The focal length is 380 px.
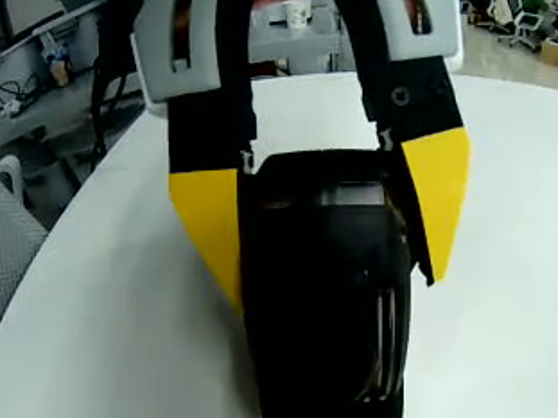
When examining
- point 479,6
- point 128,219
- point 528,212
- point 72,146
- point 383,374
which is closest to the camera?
point 383,374

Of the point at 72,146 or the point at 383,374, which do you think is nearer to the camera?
the point at 383,374

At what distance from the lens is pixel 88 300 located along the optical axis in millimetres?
197

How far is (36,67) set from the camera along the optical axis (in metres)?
1.16

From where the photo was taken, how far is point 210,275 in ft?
0.65

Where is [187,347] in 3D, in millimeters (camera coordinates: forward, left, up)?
(161, 43, -61)

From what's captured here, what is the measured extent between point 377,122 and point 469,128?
0.814ft

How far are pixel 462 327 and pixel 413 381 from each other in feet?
0.12

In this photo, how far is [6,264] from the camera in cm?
23.2

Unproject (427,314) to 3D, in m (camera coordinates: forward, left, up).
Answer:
(0.156, -0.066, -0.046)

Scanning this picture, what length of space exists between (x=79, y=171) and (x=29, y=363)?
4.556 ft

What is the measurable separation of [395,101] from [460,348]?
4.17 inches

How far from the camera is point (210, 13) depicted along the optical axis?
100 millimetres

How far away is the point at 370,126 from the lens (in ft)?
1.05

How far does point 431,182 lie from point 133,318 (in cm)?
15.4

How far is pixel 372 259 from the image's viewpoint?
0.274 ft

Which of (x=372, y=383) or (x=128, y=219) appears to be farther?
(x=128, y=219)

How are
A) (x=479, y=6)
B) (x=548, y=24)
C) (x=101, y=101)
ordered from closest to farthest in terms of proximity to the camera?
(x=101, y=101) < (x=548, y=24) < (x=479, y=6)

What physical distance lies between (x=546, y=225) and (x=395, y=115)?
16.4cm

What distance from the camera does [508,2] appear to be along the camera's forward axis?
372.4 centimetres

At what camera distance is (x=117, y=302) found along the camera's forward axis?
192 mm

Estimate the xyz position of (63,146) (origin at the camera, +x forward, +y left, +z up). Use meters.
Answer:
(1.360, 0.867, 0.296)

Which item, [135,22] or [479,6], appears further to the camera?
[479,6]
